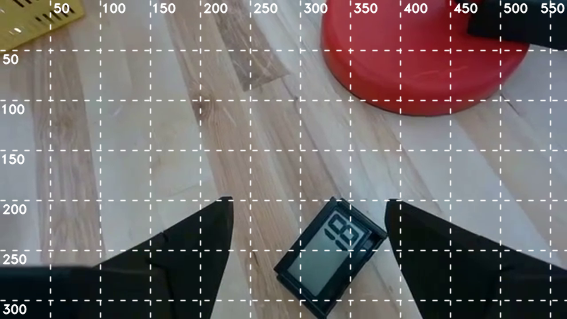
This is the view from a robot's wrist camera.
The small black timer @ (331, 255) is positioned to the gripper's right.
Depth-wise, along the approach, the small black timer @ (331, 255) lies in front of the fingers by 0.04 m.
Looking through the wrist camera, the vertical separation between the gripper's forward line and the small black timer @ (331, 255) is 0.06 m down.
